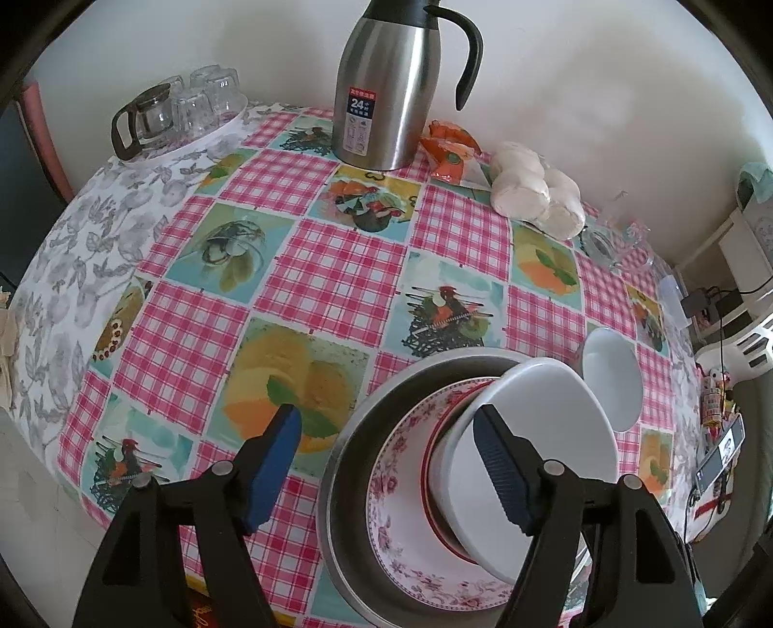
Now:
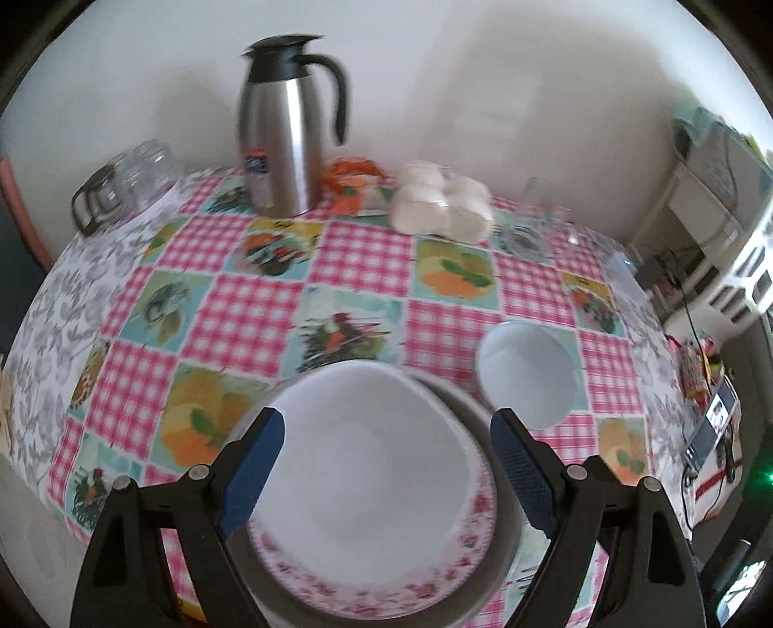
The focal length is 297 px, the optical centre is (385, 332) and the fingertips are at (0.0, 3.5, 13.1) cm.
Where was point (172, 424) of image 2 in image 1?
[240, 392]
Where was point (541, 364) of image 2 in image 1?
[621, 374]
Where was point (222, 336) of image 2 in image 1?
[308, 291]
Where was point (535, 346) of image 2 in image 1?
[618, 356]
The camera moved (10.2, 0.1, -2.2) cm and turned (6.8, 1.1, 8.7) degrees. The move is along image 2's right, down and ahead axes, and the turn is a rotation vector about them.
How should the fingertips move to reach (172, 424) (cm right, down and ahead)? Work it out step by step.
In image 1: (240, 392)
Lens distortion: too large to triangulate
Depth by eye ~ 23.6 cm
Right of the camera ~ -21.8 cm
Down from the camera ~ 9.5 cm
From the fingertips = (right, down, depth) - fingertips = (-21.8, 9.5, 23.6) - (0.0, 3.5, 13.1) = (-21.8, 6.0, 10.5) cm
If I closed now, would that point be between the fingertips? no
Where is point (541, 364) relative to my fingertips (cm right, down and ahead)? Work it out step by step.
In image 1: (621, 374)
Lens distortion: too large to triangulate
Depth by eye ~ 28.4 cm
Right of the camera ~ 16.7 cm
Down from the camera ~ 3.5 cm
From the fingertips = (right, down, depth) - fingertips = (16.7, 3.5, 28.4) - (0.0, 3.5, 13.1) = (16.7, 0.0, 15.3) cm
If I closed now, would that point be between the fingertips? no
